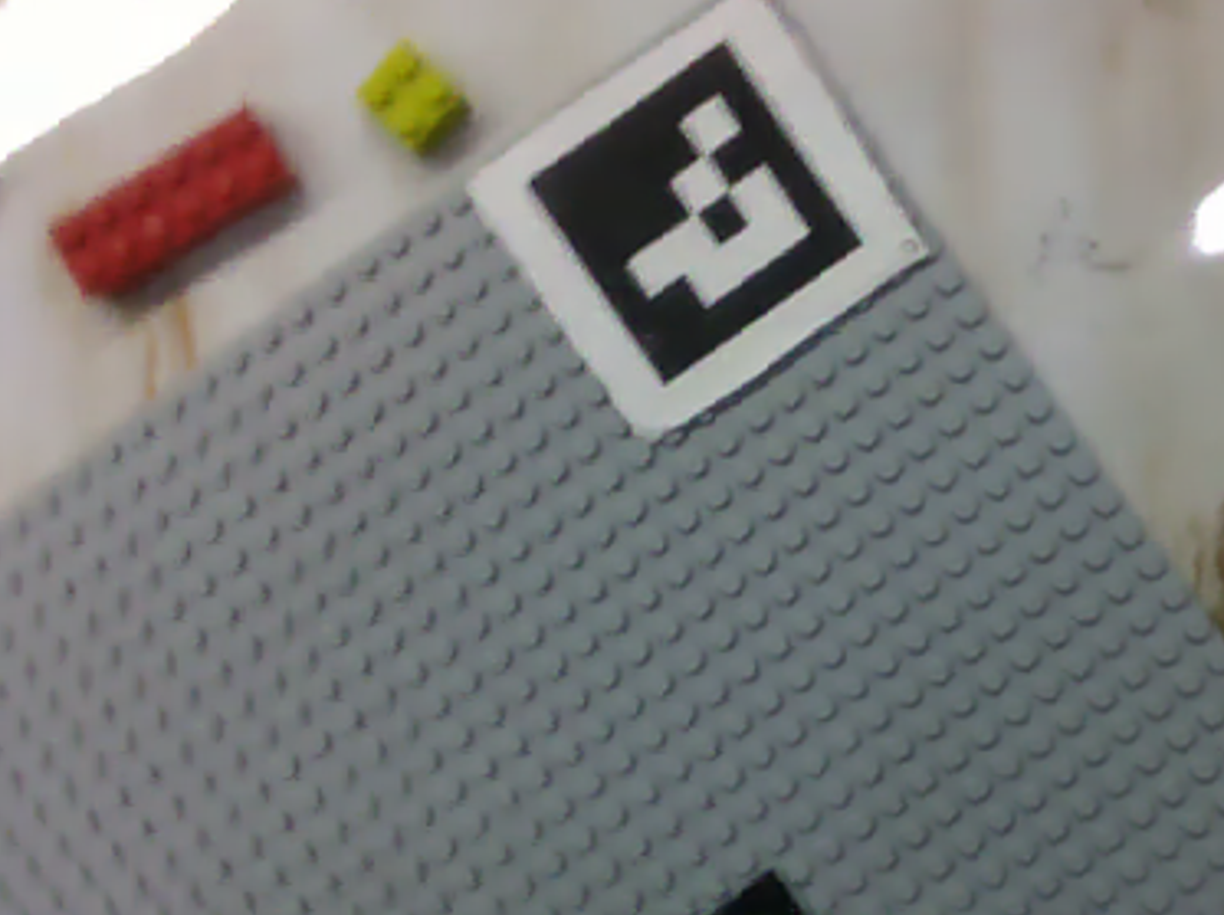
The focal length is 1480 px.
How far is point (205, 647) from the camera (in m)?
0.307
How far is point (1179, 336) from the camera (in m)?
0.303
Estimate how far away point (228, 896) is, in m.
0.308
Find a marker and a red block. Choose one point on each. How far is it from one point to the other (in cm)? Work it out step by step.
Marker: at (697, 204), depth ≈ 30.3 cm
Red block: at (172, 204), depth ≈ 30.2 cm
Offset across the image ≈ 10.6 cm
Depth offset = 30.3 - 30.2 = 0.1 cm
Straight-line distance = √(offset across the image² + depth offset²) = √(10.6² + 0.1²) = 10.6 cm
